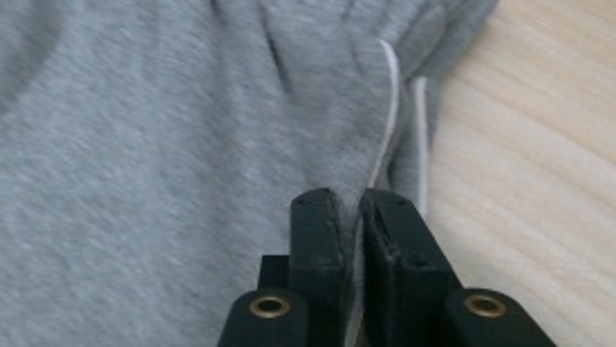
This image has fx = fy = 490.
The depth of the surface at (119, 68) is 15.1 cm.
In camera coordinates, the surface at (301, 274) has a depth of 7.6 cm.
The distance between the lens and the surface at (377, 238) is 8.6 cm.
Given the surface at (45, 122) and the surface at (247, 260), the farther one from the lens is the surface at (45, 122).
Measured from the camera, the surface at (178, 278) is 11.4 cm away.
